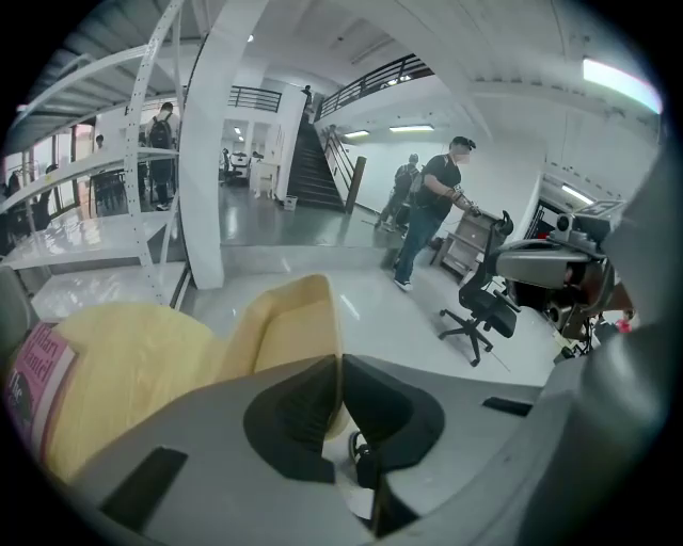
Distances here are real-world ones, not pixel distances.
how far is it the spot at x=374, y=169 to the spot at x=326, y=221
322 cm.
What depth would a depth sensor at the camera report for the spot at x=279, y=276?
150 cm.
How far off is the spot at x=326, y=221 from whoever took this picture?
248 cm.
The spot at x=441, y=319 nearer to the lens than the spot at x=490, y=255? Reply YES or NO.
NO.
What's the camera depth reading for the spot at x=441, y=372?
97 cm.
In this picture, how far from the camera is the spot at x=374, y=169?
435 cm.
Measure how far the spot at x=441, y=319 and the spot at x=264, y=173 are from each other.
403 cm.
